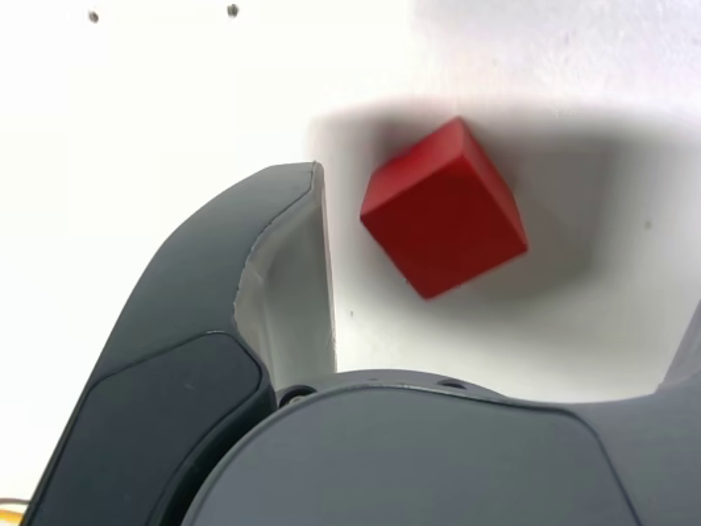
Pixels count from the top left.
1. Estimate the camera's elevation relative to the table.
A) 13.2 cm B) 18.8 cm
B
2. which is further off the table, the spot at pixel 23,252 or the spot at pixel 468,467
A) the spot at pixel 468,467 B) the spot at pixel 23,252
A
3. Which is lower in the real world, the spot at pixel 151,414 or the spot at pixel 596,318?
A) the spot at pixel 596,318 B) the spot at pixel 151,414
A
